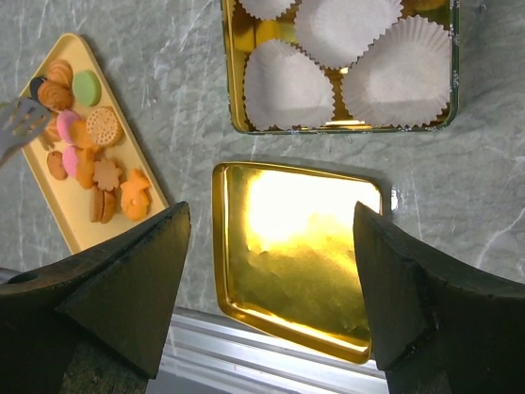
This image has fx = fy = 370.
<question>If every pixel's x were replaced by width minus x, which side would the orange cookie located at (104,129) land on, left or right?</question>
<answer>right</answer>
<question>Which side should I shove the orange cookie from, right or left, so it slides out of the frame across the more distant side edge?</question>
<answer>left</answer>
